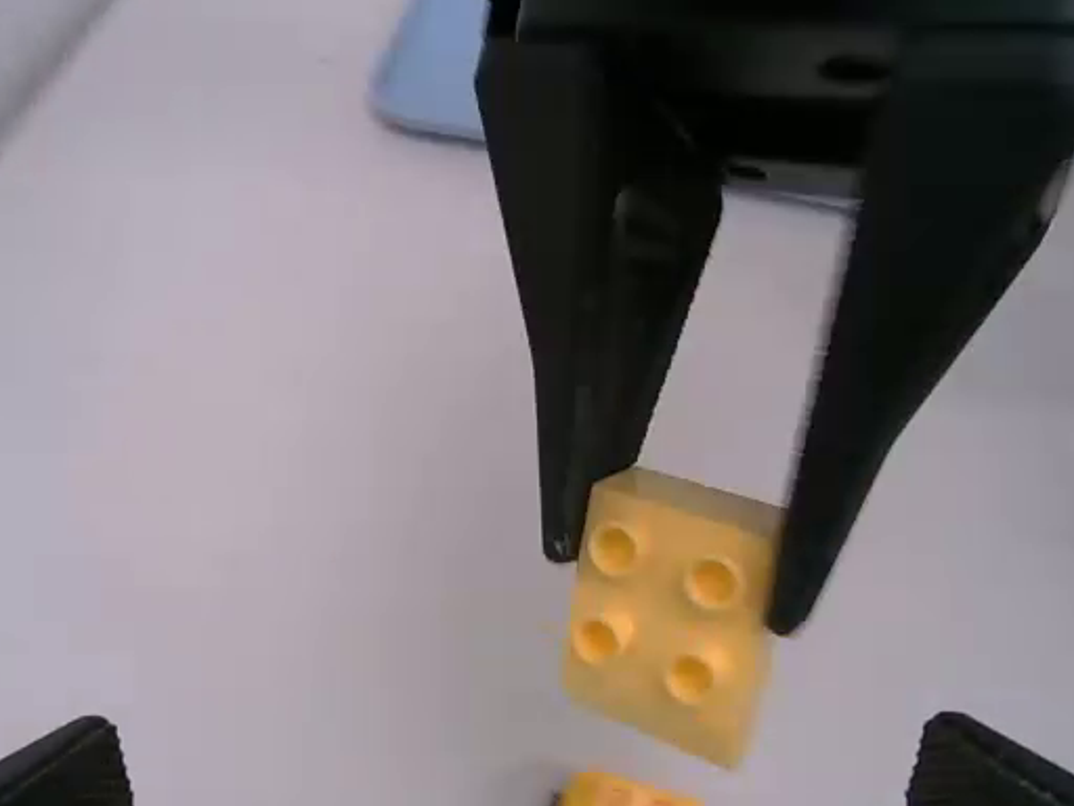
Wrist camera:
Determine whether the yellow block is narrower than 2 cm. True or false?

False

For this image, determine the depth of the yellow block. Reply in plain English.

12.5 cm, roughly.

